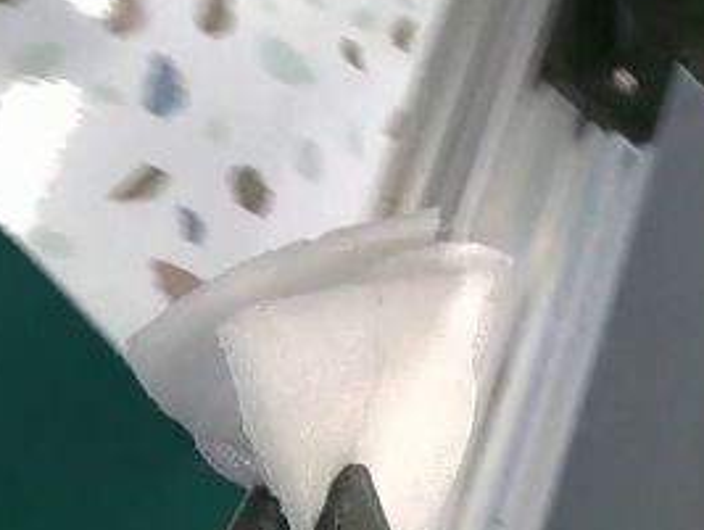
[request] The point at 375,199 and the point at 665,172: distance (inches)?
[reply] ~6.4 inches
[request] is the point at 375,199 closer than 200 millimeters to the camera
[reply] no
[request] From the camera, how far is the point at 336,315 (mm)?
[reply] ~136 millimeters
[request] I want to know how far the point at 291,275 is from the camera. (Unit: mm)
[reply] ~137 millimeters
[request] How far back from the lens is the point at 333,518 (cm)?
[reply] ~11.8 centimeters
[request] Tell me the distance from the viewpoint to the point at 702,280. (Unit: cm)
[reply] ~47.2 centimeters
